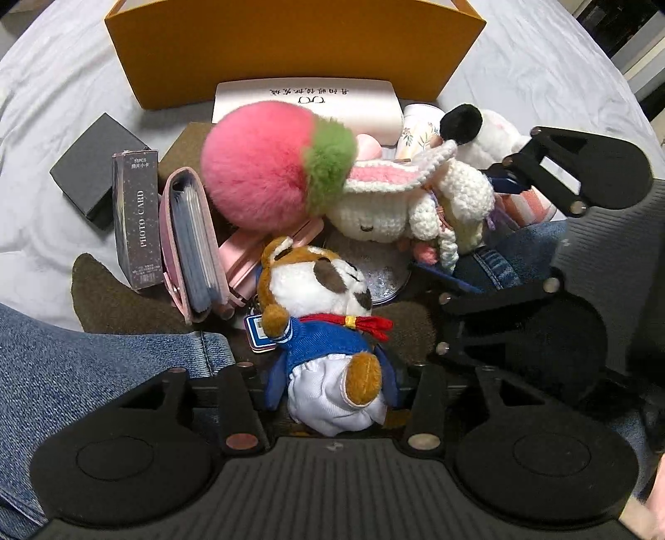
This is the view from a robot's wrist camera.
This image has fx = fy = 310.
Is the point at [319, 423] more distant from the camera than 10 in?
no
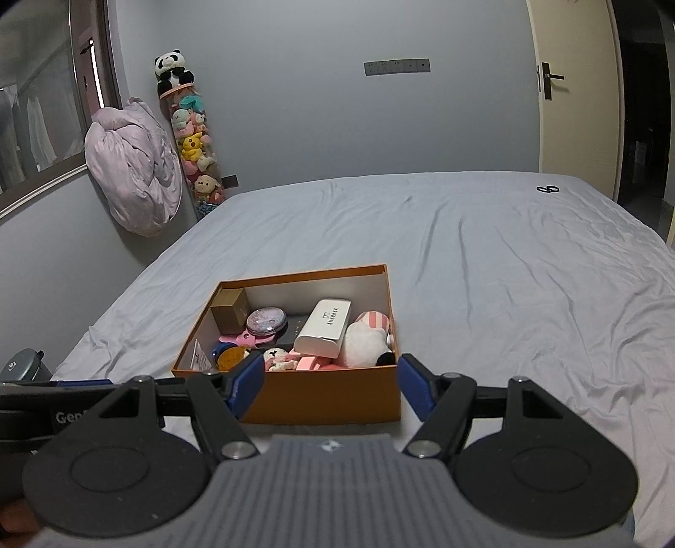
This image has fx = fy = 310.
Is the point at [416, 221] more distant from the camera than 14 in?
yes
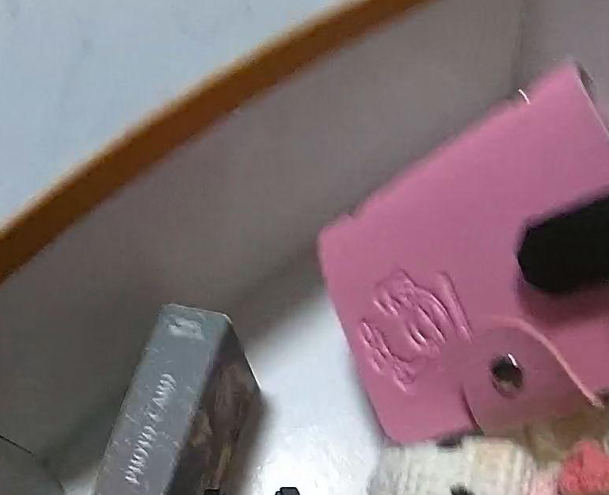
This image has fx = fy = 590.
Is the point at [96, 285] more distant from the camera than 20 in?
no
